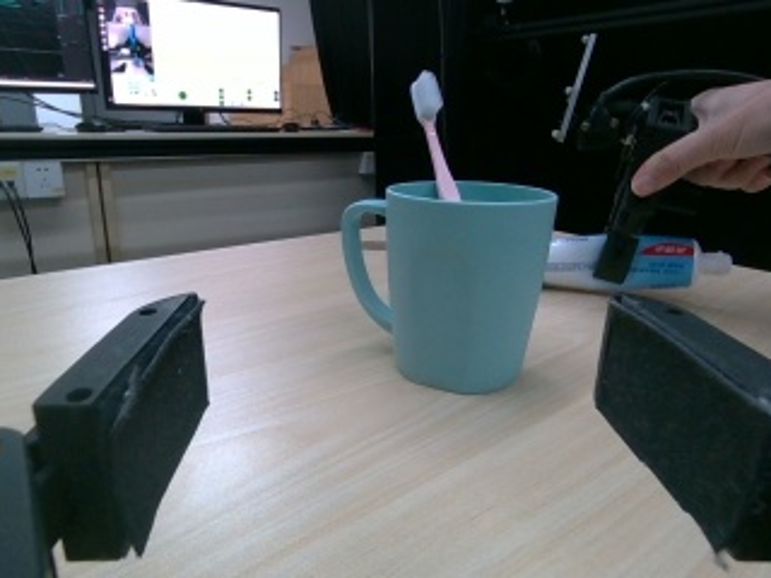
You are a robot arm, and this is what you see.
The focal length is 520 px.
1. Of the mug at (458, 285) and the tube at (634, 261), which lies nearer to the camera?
The mug.
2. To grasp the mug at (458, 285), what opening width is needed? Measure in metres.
About 0.108 m.
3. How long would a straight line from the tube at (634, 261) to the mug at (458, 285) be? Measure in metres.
About 0.231 m.
